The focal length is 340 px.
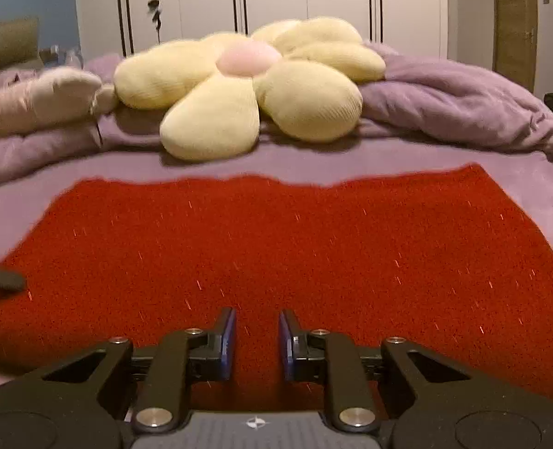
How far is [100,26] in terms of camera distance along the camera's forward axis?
1974 millimetres

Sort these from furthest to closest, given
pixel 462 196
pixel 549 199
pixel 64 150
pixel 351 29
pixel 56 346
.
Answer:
pixel 351 29 → pixel 64 150 → pixel 549 199 → pixel 462 196 → pixel 56 346

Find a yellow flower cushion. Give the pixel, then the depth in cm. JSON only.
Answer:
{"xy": [251, 94], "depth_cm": 57.7}

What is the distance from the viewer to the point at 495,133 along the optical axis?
1.670ft

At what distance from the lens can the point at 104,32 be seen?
6.571 ft

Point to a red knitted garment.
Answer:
[274, 246]

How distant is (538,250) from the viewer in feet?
0.66

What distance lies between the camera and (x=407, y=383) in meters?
0.07

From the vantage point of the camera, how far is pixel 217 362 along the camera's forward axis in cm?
8.8

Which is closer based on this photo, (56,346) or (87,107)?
(56,346)

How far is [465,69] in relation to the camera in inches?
22.55

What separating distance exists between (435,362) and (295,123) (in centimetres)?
50.8

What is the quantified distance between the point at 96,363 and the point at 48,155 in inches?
26.54

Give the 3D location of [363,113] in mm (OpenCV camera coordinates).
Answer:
(156, -199, 584)

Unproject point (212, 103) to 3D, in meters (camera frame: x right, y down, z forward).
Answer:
(-0.105, -0.202, 0.544)

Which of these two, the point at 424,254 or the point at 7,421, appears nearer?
the point at 7,421

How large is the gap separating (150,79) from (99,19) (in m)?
2.13

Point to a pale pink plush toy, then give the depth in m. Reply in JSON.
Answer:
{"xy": [21, 108], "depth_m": 0.557}

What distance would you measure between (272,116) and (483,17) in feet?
12.18

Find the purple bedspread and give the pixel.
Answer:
(551,200)

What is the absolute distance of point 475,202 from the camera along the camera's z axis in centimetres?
25.6
